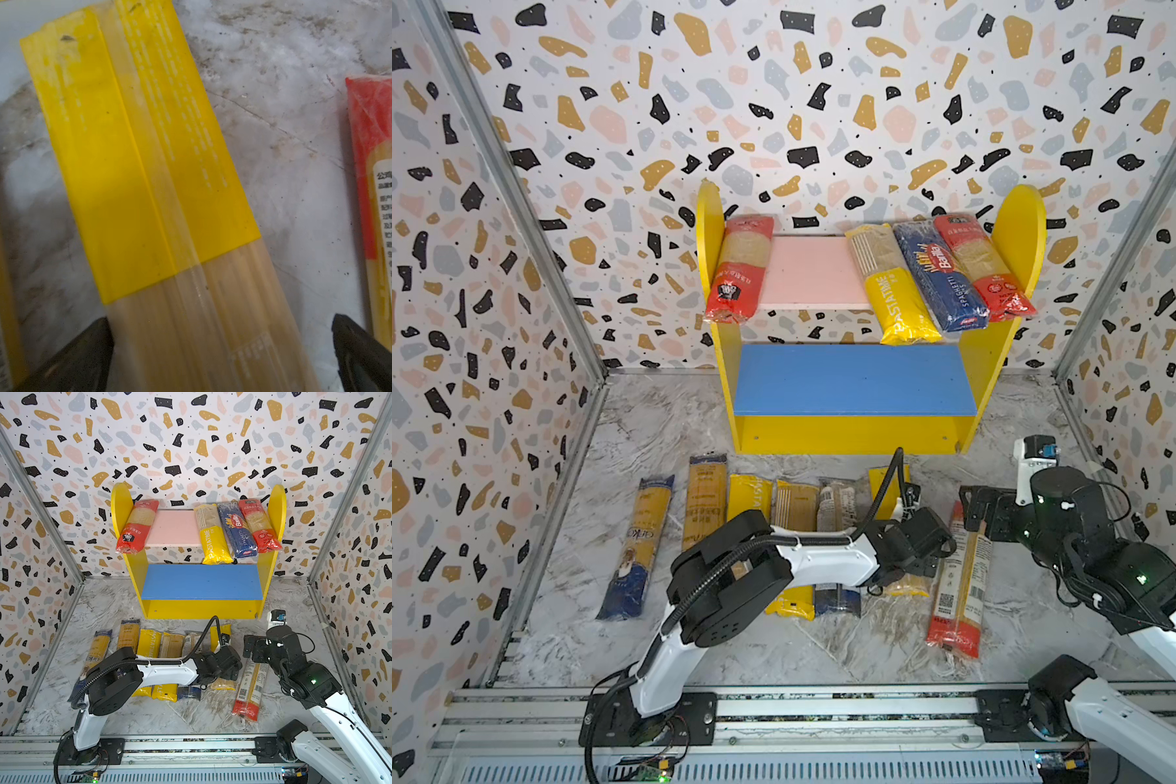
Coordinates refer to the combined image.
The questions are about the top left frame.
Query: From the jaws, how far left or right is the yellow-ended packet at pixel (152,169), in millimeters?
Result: left by 31 millimeters
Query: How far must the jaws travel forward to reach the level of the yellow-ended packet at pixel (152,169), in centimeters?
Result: 3.2 centimeters
